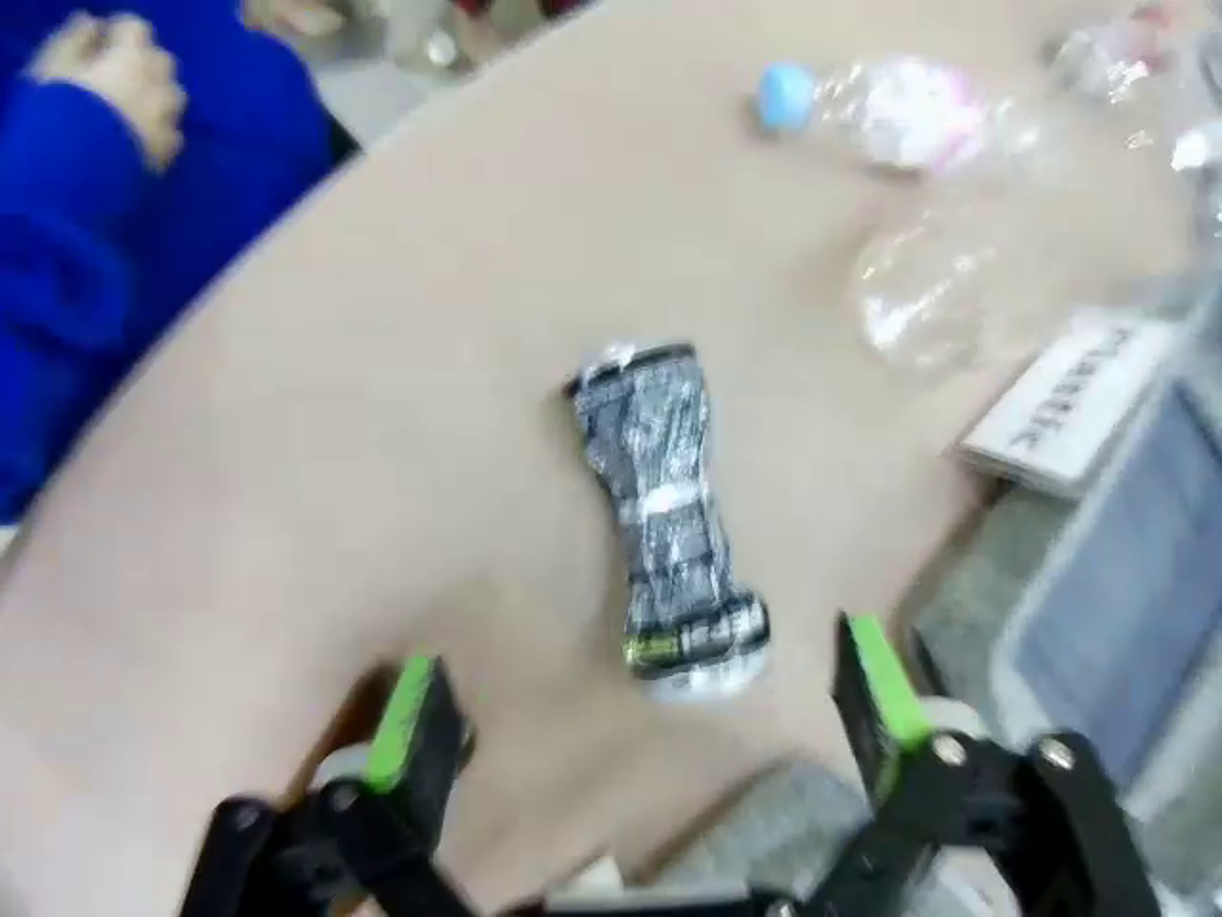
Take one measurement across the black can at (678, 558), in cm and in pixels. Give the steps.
Real size ≈ 12.8 cm
Edge pixels: (630, 345), (709, 692)
Apparent size = √((709 − 630)² + (692 − 345)²) = 356 px
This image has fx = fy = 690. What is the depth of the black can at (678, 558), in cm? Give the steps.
Depth = focal length × real size ÷ apparent size = 690 × 12.8 ÷ 356 = 24.8 cm
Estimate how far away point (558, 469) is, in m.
0.29
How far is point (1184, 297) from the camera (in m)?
0.26
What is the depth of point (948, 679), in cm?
26.0
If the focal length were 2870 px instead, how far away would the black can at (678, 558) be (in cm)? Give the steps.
Depth = focal length × real size ÷ apparent size = 2870 × 12.8 ÷ 356 = 103.2 cm
